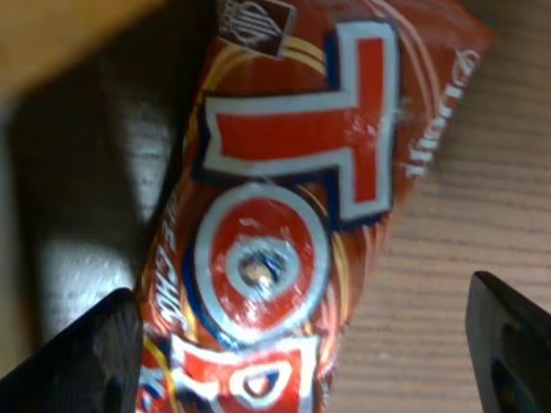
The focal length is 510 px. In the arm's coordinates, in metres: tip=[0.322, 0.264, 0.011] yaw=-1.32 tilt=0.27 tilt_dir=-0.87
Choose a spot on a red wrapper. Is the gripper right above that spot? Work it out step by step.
Red wrapper: pixel (293, 189)
Where the gripper would land: (287, 329)
Gap right in the image ≈ 0.001 m
Gap up in the image ≈ 0.028 m
Image right, in the arm's axes = (cos(yaw), sin(yaw)) = (cos(-1.32), sin(-1.32)) = (0.248, -0.969)
Image up, in the arm's axes = (-sin(yaw), cos(yaw)) = (0.969, 0.248)
Move = gap right × image right + gap up × image up = 0.001 × (0.248, -0.969) + 0.028 × (0.969, 0.248) = (0.027, 0.006) m
Goal = tip + move = (0.322, 0.264) + (0.027, 0.006) = (0.349, 0.270) m
Distance to move = √(0.027² + 0.006²) = 0.028 m
Lined up (within 0.02 m)? 0.028 ≥ 0.02, so no
